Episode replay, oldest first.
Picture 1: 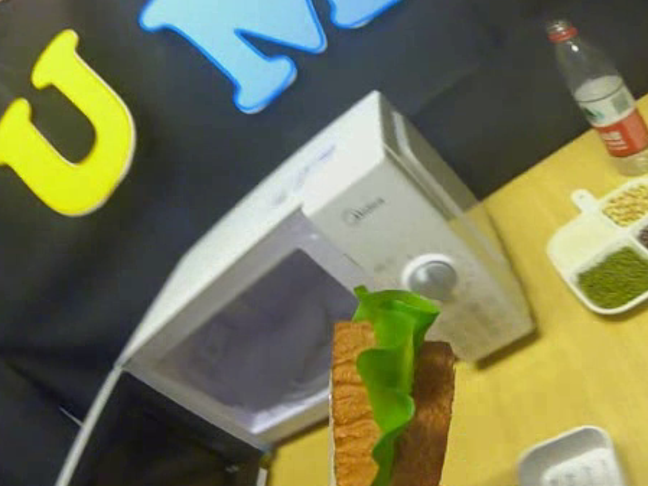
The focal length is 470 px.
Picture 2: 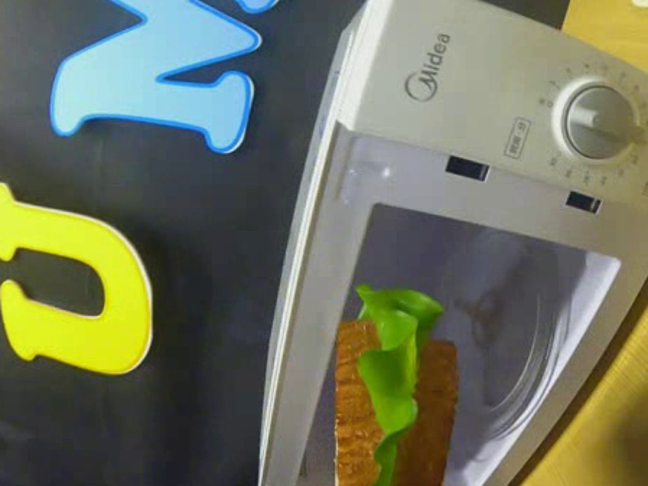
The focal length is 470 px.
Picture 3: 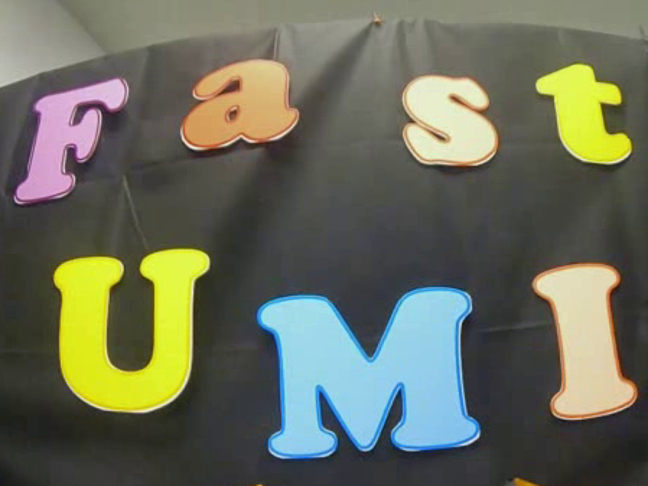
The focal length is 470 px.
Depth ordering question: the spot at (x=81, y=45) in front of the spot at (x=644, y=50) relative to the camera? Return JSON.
{"result": false}
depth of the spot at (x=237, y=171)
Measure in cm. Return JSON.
{"result_cm": 78.8}
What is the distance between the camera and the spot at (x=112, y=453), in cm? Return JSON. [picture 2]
{"result_cm": 67.3}
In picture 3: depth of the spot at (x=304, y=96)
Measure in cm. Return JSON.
{"result_cm": 83.0}
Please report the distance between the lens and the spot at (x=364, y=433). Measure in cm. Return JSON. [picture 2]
{"result_cm": 10.4}
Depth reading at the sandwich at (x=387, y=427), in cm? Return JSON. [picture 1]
{"result_cm": 10.2}
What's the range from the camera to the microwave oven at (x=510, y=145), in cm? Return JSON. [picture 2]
{"result_cm": 19.3}
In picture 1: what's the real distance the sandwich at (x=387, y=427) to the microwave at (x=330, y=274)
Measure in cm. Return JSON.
{"result_cm": 31.2}
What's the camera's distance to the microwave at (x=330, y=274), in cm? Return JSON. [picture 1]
{"result_cm": 41.4}
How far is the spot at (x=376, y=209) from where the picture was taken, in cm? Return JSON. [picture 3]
{"result_cm": 76.4}
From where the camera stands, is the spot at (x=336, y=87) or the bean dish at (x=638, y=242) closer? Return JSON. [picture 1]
{"result": "bean dish at (x=638, y=242)"}
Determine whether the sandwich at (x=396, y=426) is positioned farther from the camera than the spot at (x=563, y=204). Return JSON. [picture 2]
{"result": false}
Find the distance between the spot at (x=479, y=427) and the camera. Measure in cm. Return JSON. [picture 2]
{"result_cm": 38.5}
